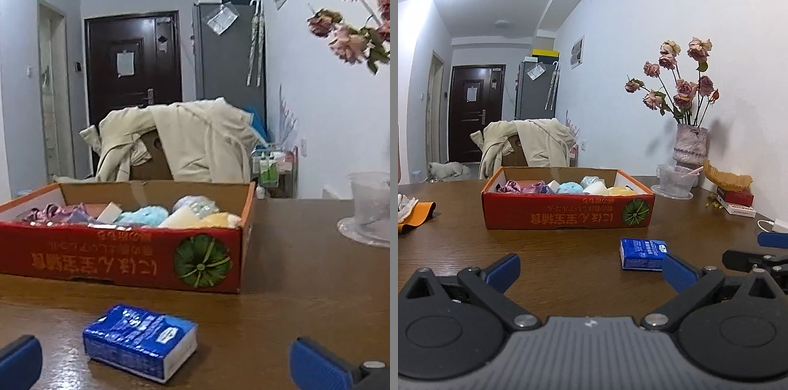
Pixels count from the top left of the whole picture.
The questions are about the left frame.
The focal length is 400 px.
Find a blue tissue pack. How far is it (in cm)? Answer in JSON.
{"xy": [140, 342], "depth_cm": 28.6}
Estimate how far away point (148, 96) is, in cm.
466.8
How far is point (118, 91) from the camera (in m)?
4.667
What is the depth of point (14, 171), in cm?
299.0
